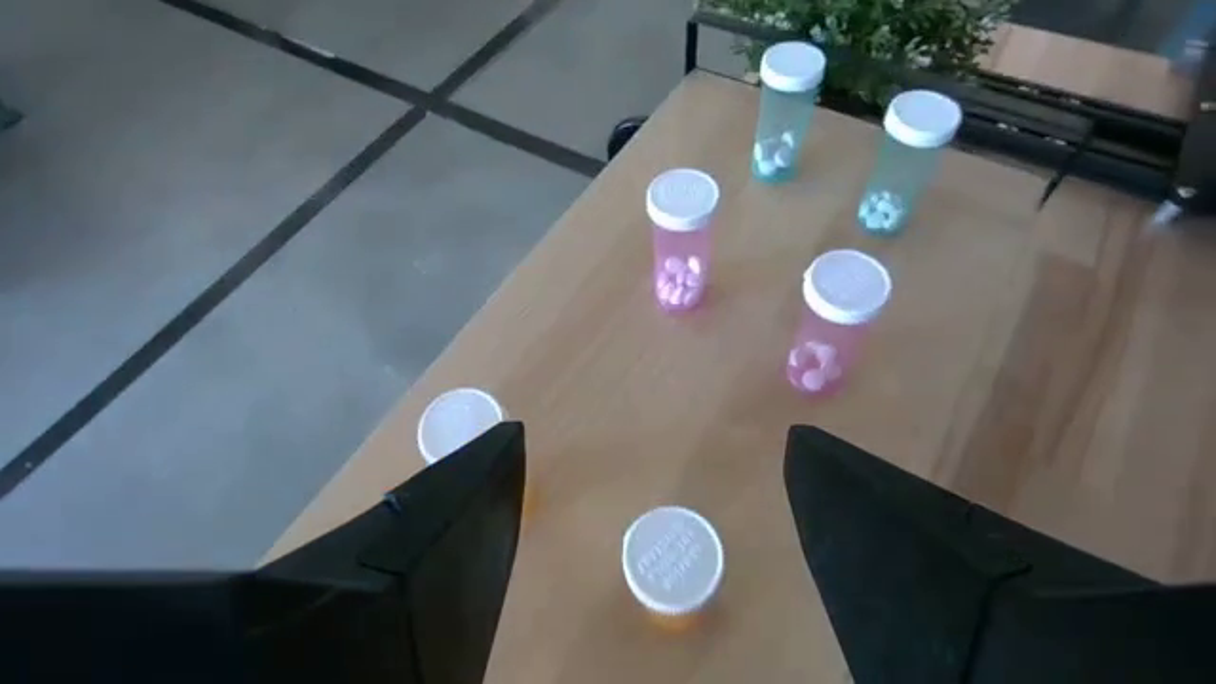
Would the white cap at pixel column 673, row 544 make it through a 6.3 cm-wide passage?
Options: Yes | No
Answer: Yes
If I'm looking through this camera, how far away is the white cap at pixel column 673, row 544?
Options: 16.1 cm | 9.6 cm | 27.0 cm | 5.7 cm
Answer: 16.1 cm
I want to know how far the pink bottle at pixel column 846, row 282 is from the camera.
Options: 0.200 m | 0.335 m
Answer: 0.200 m
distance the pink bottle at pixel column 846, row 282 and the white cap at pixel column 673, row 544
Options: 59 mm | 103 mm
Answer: 103 mm
